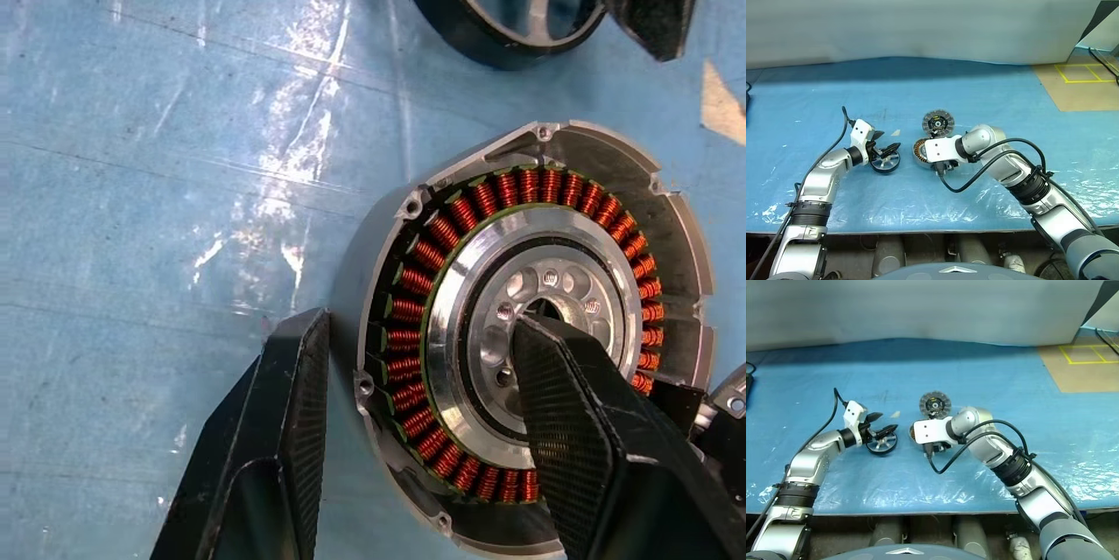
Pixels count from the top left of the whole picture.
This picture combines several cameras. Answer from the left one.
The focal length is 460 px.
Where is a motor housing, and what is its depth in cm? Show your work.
Position in the image: (490, 345)
Edges: (388, 474), (655, 162)
Span in pixels = sqrt((655 - 388)^2 + (474 - 162)^2) = 411 px
True span ≈ 9.5 cm
Distance from the camera = focal length * true span / span in pixels = 460 * 9.5 / 411 = 10.6 cm
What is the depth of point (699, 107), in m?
0.177
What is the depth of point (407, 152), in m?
0.132
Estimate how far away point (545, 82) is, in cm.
15.0
